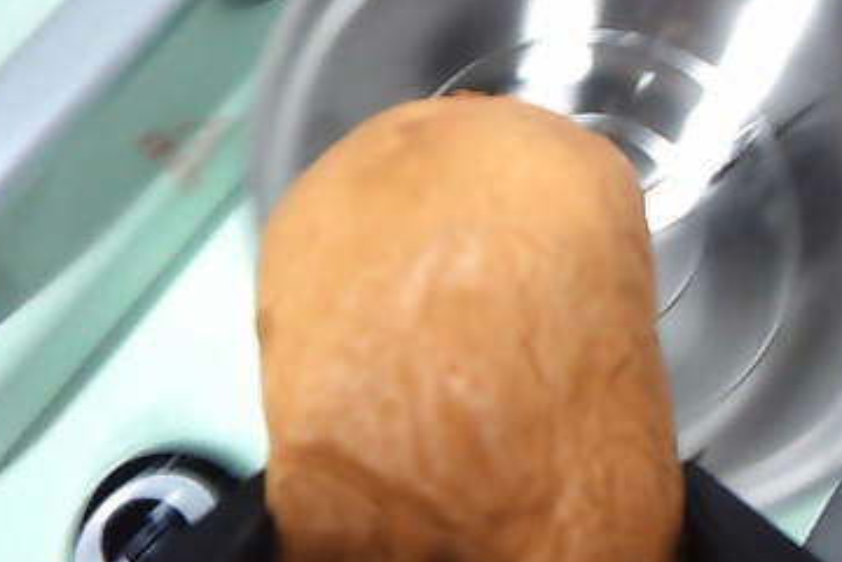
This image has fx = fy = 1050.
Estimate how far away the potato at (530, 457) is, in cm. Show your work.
Actual size: about 4.1 cm
Opposite edges: (266, 481), (674, 444)
Size in pixels = sqrt((674 - 266)^2 + (481 - 444)^2) = 410 px
Depth = focal length * actual size / size in pixels = 1050 * 4.1 / 410 = 10.5 cm
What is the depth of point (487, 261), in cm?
10.3
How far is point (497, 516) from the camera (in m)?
0.098
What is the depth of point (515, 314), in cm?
10.2
